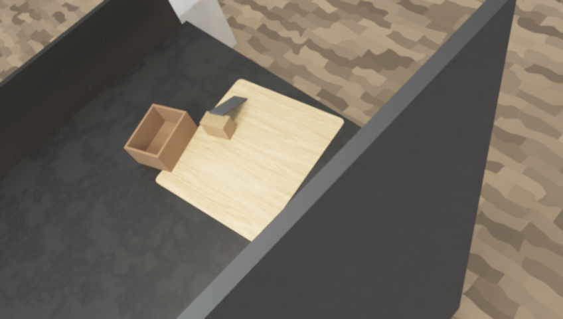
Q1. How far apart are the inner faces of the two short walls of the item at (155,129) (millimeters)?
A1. 127

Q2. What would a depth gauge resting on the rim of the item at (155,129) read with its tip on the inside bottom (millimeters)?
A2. 65

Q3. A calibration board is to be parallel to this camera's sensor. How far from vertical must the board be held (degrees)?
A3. 54

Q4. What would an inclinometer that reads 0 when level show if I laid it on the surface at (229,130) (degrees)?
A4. 90

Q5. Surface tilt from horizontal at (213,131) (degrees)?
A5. 90

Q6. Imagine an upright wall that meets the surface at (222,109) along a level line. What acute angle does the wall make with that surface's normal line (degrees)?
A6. 30

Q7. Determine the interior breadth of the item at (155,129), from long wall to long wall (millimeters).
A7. 98

